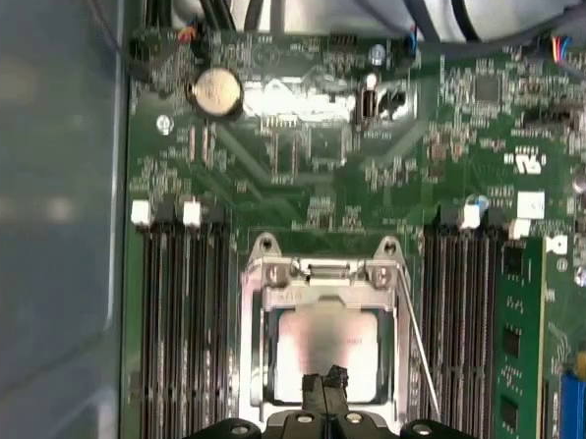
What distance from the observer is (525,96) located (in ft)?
0.594

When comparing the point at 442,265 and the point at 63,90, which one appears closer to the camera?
the point at 63,90

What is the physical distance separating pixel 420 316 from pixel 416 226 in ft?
0.135

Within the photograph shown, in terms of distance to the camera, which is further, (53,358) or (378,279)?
(378,279)

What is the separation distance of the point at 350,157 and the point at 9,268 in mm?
133

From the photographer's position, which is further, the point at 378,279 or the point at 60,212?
the point at 378,279

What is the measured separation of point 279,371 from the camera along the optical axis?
167mm

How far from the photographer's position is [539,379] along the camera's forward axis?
0.144 metres

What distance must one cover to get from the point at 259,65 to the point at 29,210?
0.112 metres

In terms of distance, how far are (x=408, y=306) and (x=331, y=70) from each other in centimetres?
11.3

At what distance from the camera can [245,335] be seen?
17.2 cm

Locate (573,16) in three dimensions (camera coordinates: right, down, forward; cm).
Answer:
(12.2, -8.9, 16.9)

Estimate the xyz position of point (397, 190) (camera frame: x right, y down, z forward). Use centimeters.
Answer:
(4.8, -1.3, 17.8)

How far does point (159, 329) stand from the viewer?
6.73 inches

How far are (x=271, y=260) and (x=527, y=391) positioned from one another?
116 millimetres

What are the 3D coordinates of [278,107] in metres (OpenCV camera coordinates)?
(-0.006, -0.051, 0.178)

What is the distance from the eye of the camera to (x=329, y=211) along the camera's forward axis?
0.177 m

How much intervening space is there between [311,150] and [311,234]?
0.124 feet

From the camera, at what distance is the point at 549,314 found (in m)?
0.178

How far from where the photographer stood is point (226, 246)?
173mm

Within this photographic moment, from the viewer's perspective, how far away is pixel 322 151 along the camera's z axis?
0.178 m
